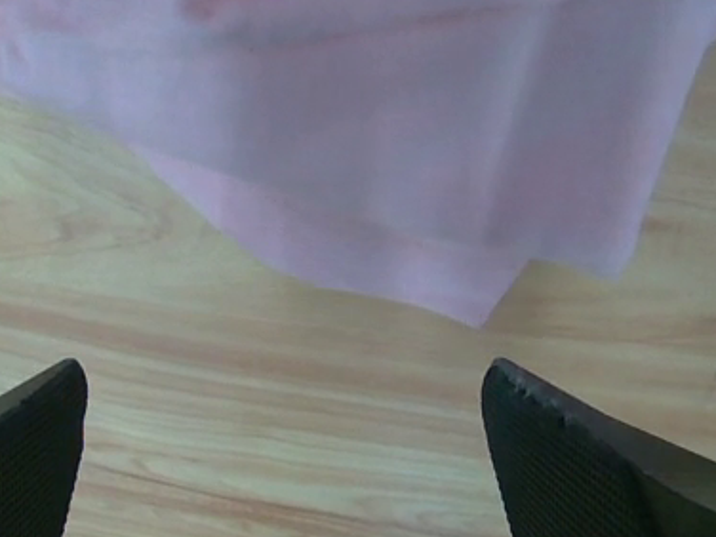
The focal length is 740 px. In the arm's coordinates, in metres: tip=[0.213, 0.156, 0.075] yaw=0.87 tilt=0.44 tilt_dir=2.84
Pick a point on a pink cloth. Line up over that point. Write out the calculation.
Pink cloth: pixel (402, 50)
Where the gripper would land: (327, 260)
Gap right in the image ≈ 0.019 m
Gap up in the image ≈ 0.064 m
Image right, in the arm's axes = (cos(yaw), sin(yaw)) = (cos(0.87), sin(0.87)) = (0.645, 0.764)
Image up, in the arm's axes = (-sin(yaw), cos(yaw)) = (-0.764, 0.645)
Move = gap right * image right + gap up * image up = 0.019 * (0.645, 0.764) + 0.064 * (-0.764, 0.645) = (-0.037, 0.056) m
New position = tip + move = (0.213, 0.156) + (-0.037, 0.056) = (0.176, 0.212) m
Distance to move = sqrt((-0.037)^2 + 0.056^2) = 0.067 m
Already lined up (within 0.02 m)? 0.067 >= 0.02, so no
